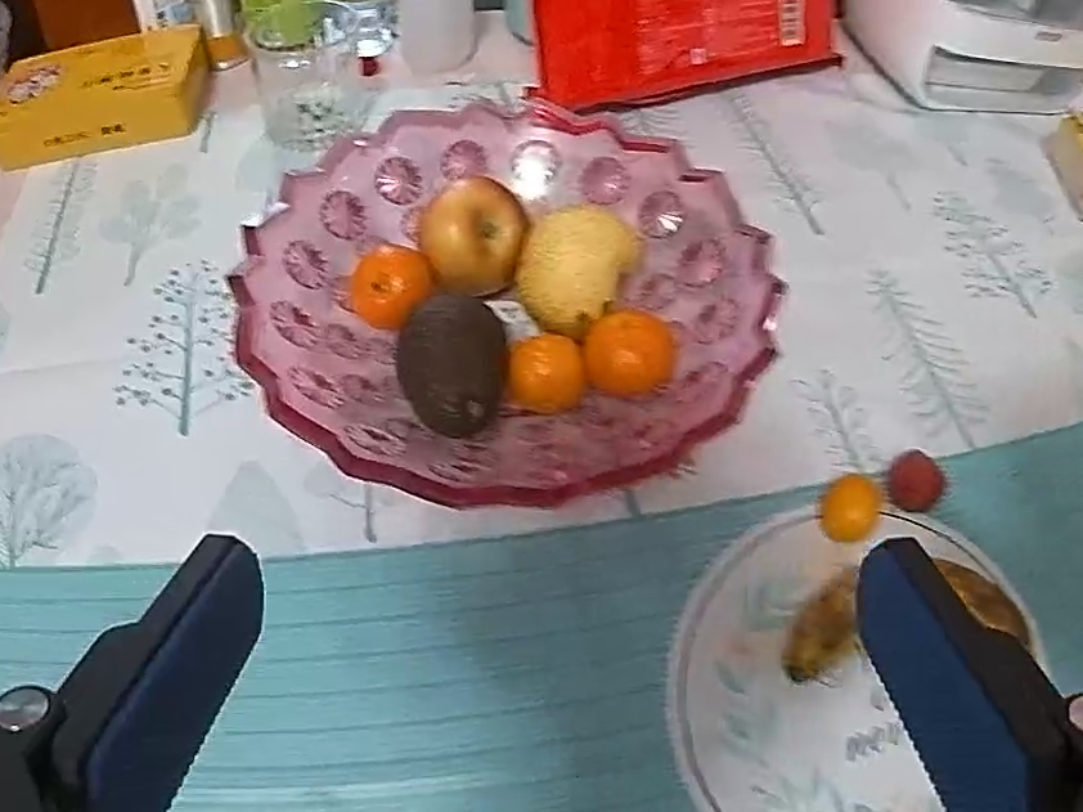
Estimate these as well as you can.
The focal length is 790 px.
[request] Consider the yellow box seen at [115, 94]. Is the dark avocado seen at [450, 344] to its right or its left in the image?
[reply] right
[request] Is the dark avocado over 0.1 m across?
[reply] no
[request] Which direction on screen, down or up, brings the yellow box seen at [115, 94] to the dark avocado?
[reply] down
